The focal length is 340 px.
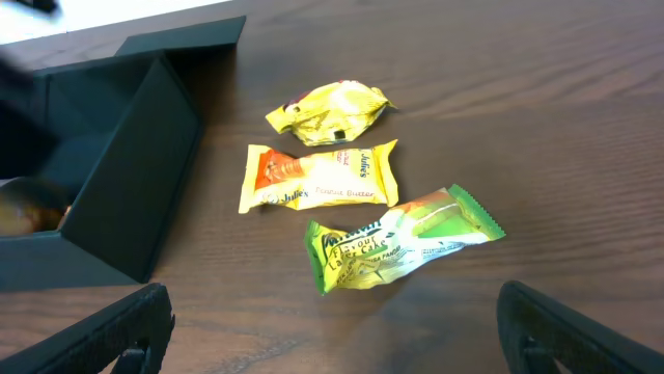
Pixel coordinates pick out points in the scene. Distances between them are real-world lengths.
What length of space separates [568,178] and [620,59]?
15.7 centimetres

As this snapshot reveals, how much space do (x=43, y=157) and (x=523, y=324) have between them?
45.8cm

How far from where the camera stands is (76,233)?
0.636 feet

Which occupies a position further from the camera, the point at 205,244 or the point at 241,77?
the point at 241,77

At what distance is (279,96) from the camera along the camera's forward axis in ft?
1.168

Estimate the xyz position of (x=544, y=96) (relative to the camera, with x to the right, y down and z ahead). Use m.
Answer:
(0.188, -0.078, 0.291)

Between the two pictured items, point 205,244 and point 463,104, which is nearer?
point 205,244

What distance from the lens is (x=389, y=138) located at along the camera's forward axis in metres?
0.292

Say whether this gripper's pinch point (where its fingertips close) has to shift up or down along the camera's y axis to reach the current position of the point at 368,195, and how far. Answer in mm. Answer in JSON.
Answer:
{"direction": "up", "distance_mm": 27}

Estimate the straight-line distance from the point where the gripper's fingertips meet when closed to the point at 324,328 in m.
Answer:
0.122

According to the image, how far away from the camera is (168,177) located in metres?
0.282

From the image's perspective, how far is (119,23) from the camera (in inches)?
22.20

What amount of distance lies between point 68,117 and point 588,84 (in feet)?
1.653

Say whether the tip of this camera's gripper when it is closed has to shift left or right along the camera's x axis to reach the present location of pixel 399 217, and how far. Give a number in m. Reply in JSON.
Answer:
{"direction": "right", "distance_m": 0.044}

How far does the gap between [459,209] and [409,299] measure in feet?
0.218

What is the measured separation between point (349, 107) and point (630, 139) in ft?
0.705

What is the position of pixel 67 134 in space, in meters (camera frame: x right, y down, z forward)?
(-0.288, -0.056, 0.368)

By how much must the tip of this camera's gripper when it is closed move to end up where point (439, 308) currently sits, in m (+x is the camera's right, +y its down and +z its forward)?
(0.066, 0.038, 0.105)

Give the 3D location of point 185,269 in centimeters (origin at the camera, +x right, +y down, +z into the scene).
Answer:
(-10.6, 6.2, 24.7)

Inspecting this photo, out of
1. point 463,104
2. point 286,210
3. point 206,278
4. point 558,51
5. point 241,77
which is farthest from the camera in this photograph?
point 241,77

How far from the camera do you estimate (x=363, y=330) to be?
20.0 centimetres

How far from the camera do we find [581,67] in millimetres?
305

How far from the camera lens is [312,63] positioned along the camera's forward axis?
1.257ft

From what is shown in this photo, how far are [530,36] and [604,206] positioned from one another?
0.210 meters

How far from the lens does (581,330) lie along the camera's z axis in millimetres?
65

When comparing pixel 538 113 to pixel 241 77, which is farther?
pixel 241 77

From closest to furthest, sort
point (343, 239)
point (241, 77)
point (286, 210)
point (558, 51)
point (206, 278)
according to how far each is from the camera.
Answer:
point (343, 239), point (206, 278), point (286, 210), point (558, 51), point (241, 77)
